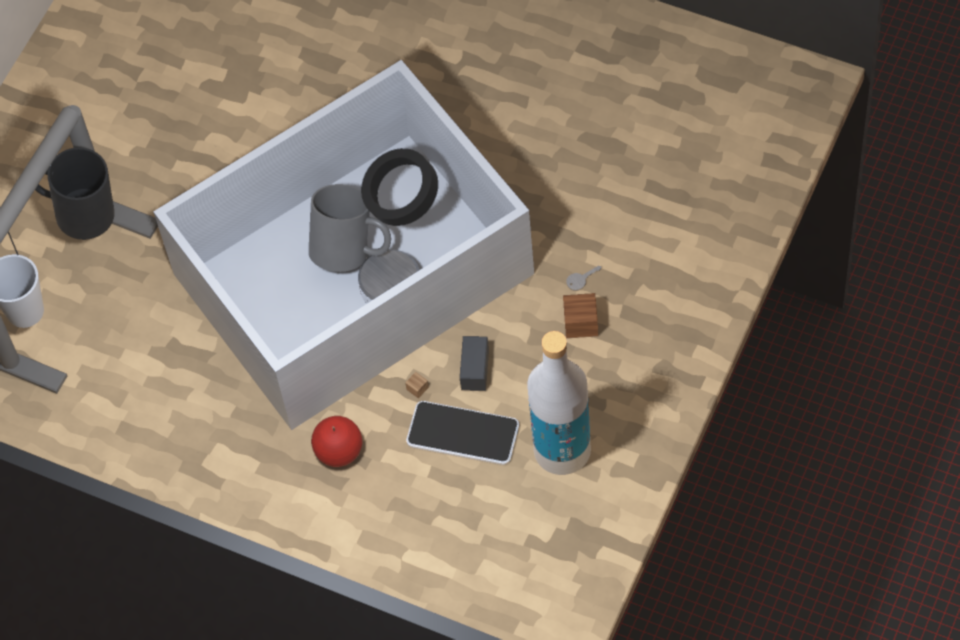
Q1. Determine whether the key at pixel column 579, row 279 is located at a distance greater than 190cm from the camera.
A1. Yes.

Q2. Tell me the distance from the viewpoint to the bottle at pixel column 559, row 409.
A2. 339cm.

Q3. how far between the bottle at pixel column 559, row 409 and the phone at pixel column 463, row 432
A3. 23cm.

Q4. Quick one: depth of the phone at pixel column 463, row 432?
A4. 358cm.

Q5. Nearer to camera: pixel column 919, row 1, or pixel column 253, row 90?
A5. Pixel column 253, row 90.

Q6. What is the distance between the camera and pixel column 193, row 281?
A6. 362cm.

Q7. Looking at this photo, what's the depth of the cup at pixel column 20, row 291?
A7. 363cm.

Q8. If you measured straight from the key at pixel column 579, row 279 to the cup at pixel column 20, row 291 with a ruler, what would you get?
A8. 76cm.

